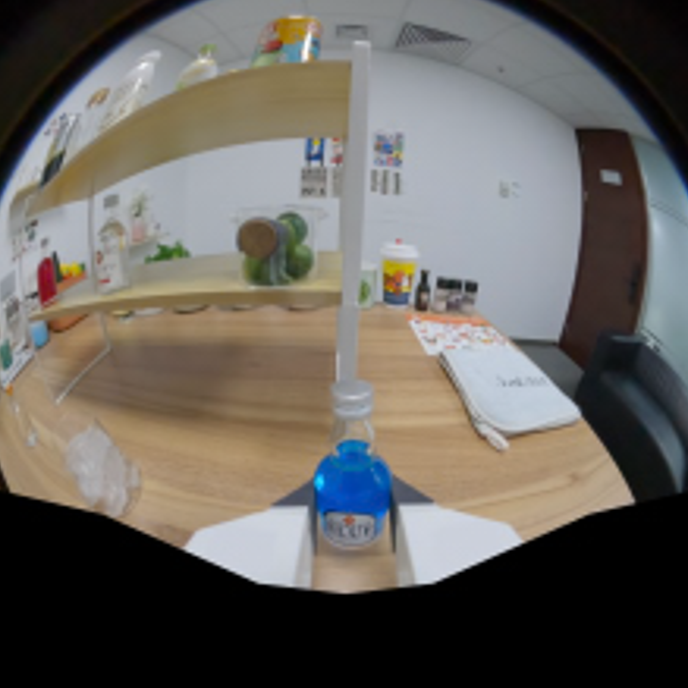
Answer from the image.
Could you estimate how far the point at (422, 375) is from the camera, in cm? Looking through the camera, the point at (422, 375) is about 38.3 cm away.
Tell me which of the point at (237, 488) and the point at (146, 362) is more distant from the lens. Comparing the point at (237, 488) with the point at (146, 362), the object at greater depth is the point at (146, 362).
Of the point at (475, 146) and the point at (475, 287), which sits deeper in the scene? Comparing the point at (475, 146) with the point at (475, 287), the object at greater depth is the point at (475, 146).
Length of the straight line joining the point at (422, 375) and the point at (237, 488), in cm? The straight-line distance between the point at (422, 375) and the point at (237, 488) is 28.6 cm.
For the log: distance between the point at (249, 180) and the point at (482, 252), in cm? The direct distance between the point at (249, 180) and the point at (482, 252) works out to 184.6 cm.
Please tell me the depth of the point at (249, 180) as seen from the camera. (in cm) Relative to the camera, the point at (249, 180) sits at a depth of 163.6 cm.
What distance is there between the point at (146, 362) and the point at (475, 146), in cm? The distance separating the point at (146, 362) and the point at (475, 146) is roughly 235.1 cm.
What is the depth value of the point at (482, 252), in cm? From the viewpoint of this photo, the point at (482, 252) is 189.6 cm away.
